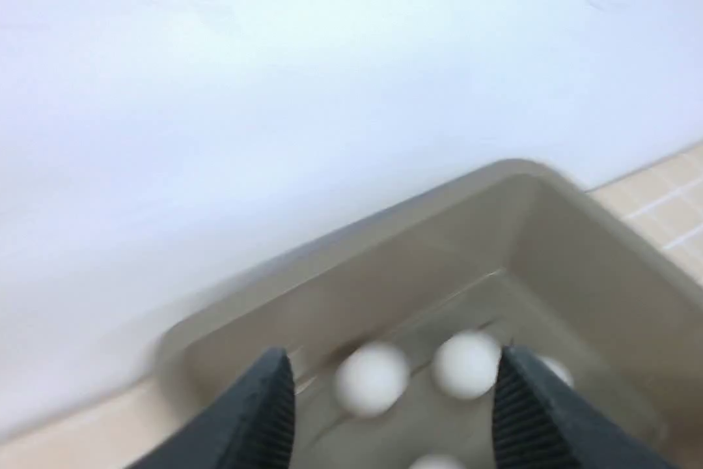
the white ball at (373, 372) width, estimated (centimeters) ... 5.1
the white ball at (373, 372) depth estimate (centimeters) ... 34.9
